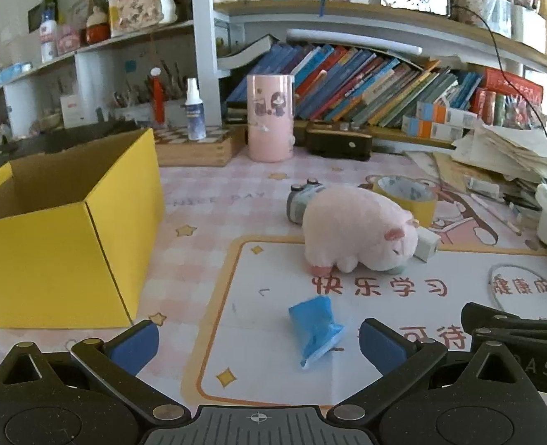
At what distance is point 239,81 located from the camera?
70.0 cm

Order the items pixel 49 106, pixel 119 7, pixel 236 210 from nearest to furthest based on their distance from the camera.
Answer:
pixel 236 210 < pixel 119 7 < pixel 49 106

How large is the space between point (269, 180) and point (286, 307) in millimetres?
274

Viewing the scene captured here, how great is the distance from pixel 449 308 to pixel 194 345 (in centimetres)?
22.6

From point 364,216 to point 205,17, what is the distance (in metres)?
0.56

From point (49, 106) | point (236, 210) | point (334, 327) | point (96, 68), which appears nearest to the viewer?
point (334, 327)

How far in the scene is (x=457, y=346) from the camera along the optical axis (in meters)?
0.21

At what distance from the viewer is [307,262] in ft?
1.01

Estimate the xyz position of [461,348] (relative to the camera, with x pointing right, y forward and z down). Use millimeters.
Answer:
(156, 204, 99)

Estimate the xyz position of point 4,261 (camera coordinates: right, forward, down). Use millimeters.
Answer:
(-211, 173, 25)

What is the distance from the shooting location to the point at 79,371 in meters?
0.07

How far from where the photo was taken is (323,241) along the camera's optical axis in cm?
27.0

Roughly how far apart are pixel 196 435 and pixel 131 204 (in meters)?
0.25

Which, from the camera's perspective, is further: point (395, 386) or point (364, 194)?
point (364, 194)

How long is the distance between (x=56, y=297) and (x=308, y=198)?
277 mm

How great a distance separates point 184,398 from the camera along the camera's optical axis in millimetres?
177

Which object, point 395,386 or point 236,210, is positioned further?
point 236,210

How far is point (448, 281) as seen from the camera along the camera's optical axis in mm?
277

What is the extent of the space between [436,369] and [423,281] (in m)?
0.23

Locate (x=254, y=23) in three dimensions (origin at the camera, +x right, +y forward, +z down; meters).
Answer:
(-0.048, 0.761, -0.579)

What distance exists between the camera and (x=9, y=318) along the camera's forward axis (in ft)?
0.67

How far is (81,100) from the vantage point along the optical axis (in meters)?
0.72
